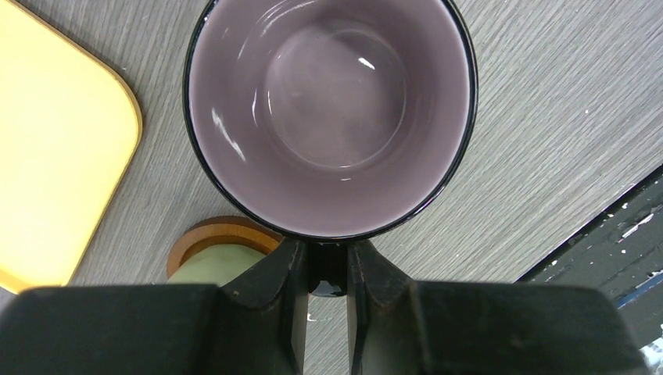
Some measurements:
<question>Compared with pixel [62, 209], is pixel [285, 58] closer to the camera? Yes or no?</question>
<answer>yes</answer>
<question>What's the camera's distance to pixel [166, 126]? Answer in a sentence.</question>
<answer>It's roughly 21.6 cm from the lens.</answer>
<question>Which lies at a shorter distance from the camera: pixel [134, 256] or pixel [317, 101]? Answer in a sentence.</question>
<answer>Pixel [317, 101] is nearer the lens.</answer>
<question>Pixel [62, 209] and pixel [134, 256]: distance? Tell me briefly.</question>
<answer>6.1 cm</answer>
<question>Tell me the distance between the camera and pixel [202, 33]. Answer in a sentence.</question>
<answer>It's about 9.6 cm away.</answer>
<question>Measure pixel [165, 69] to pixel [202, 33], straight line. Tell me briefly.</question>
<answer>About 12.5 cm.</answer>
